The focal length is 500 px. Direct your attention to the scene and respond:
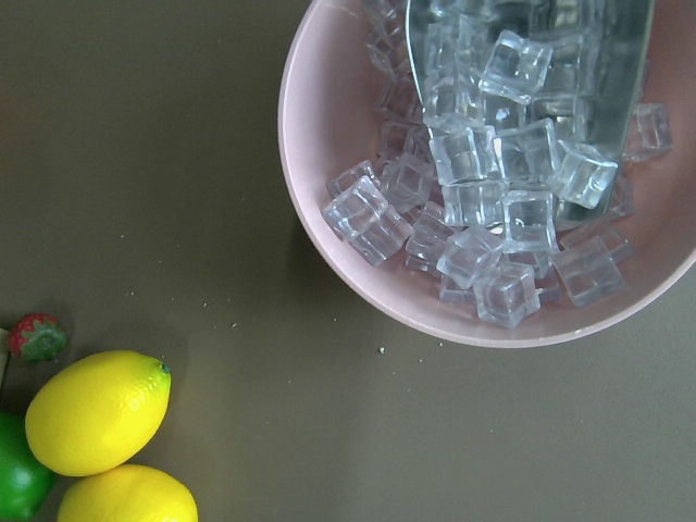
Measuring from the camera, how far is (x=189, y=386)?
0.341m

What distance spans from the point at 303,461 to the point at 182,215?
0.183 m

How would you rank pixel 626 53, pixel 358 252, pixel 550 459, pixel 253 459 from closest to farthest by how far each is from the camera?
pixel 626 53, pixel 358 252, pixel 550 459, pixel 253 459

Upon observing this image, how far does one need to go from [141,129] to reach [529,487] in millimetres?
345

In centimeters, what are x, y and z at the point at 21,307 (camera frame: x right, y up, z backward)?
(-23.1, -3.4, -35.3)

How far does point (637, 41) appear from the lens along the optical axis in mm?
208

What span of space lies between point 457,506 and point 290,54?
11.19 inches

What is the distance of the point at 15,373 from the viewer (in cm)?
35.4

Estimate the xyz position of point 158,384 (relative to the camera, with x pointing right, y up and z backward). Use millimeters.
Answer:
(-117, -77, -308)

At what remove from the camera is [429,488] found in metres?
0.324

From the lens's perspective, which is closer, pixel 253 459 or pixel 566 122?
pixel 566 122

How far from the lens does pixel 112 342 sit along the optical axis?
1.136 ft

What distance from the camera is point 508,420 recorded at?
31.7 centimetres

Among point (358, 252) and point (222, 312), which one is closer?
point (358, 252)

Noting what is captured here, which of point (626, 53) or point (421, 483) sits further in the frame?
point (421, 483)

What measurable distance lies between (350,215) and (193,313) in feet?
0.481

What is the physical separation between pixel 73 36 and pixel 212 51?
0.332 feet

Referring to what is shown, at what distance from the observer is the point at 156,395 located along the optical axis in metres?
0.306

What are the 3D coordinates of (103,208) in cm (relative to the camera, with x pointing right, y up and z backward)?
(-16.9, 3.5, -34.6)

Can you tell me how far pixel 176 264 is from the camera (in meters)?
0.340

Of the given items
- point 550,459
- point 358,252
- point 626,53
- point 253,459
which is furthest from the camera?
point 253,459

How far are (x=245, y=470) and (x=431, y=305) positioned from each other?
7.12 inches

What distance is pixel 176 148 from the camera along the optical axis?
33.9 centimetres
